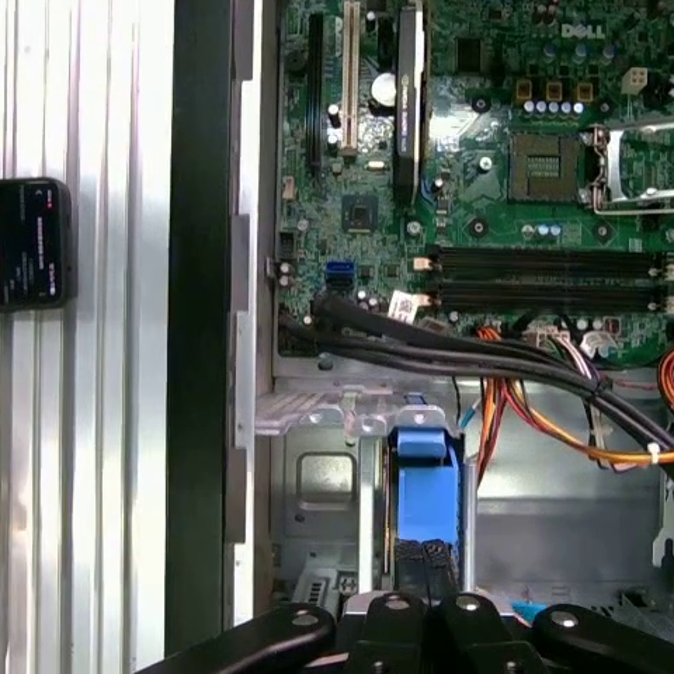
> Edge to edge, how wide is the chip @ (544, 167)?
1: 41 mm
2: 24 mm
1
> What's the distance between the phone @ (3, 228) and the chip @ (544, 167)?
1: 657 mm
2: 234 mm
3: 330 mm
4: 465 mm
3
